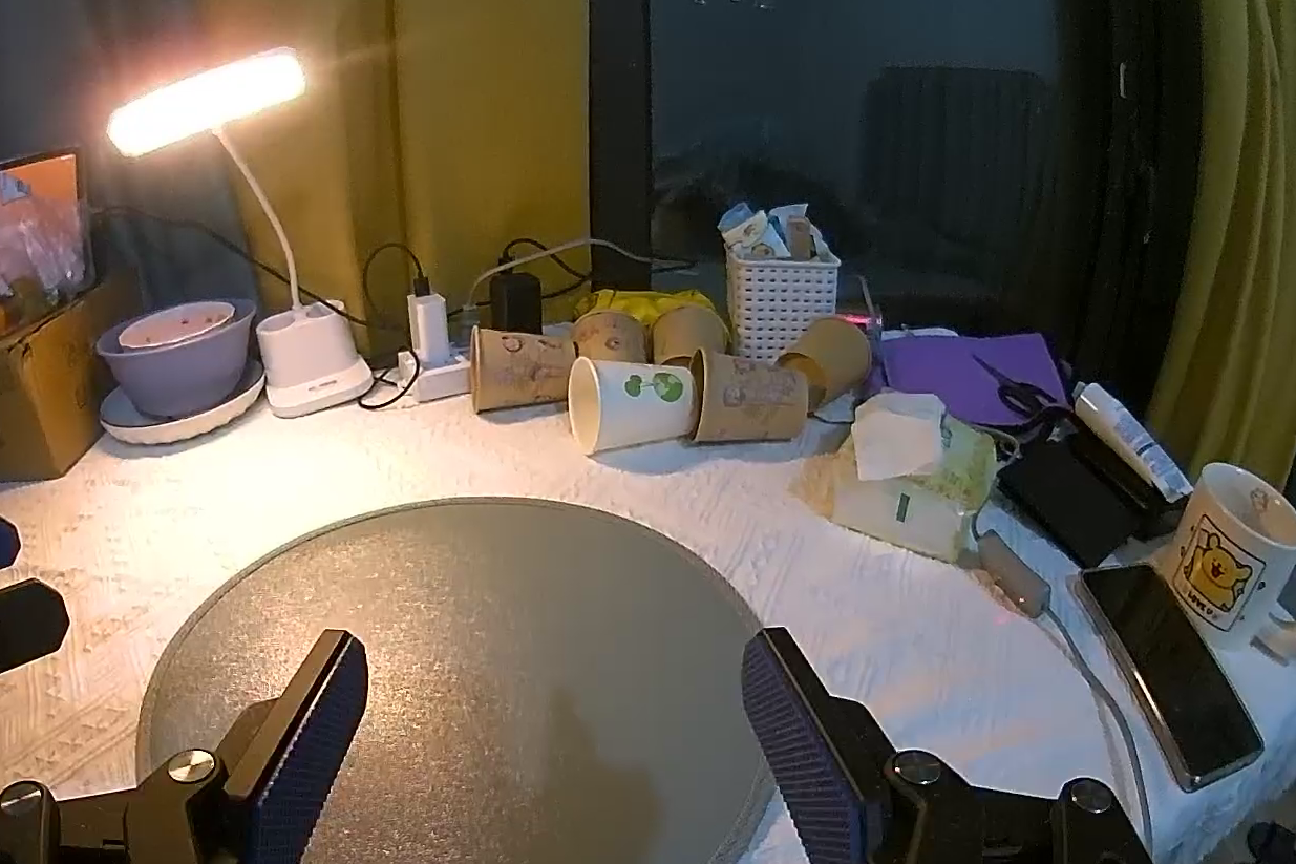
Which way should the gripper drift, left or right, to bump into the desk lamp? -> left
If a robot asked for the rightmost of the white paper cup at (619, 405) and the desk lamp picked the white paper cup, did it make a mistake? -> no
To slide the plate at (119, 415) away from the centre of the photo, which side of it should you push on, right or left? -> right
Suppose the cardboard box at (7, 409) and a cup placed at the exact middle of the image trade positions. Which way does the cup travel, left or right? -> left
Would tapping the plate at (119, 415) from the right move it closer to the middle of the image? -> no
